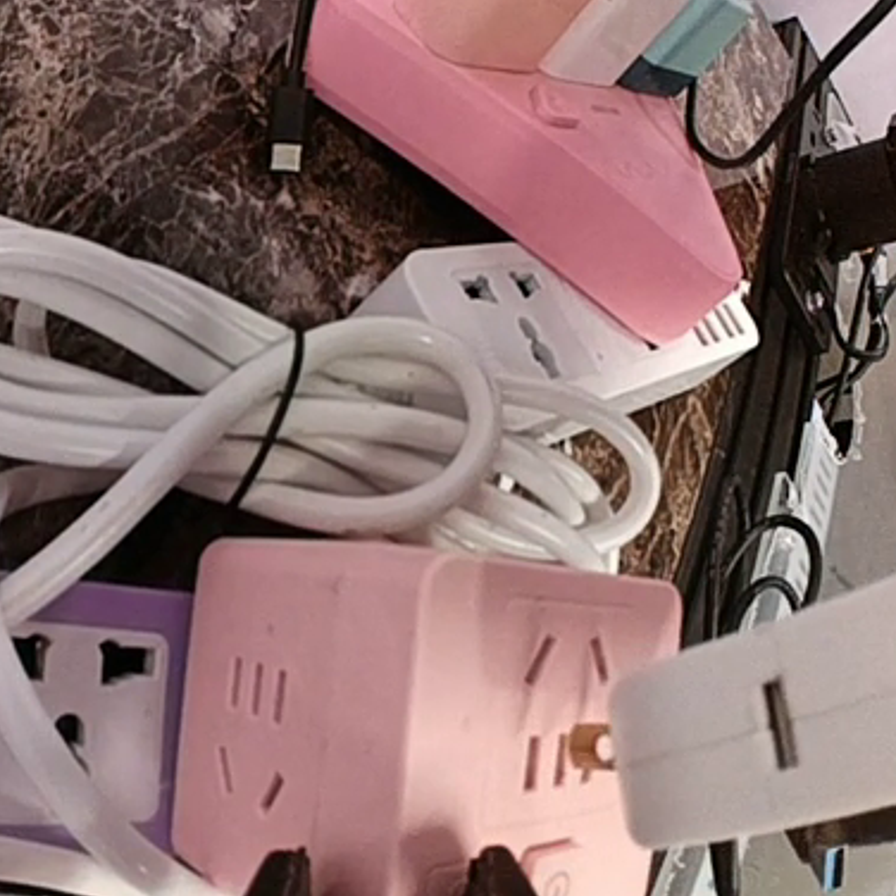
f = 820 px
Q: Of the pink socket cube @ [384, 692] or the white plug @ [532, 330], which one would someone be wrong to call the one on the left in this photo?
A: the white plug
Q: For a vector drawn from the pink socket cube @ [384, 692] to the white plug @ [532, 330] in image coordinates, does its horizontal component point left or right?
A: right
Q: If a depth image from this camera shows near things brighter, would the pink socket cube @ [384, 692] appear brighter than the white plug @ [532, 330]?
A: yes
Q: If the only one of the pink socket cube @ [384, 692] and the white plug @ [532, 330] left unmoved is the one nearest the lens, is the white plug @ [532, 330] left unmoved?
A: no
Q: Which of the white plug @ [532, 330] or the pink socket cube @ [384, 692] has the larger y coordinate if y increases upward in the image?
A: the white plug
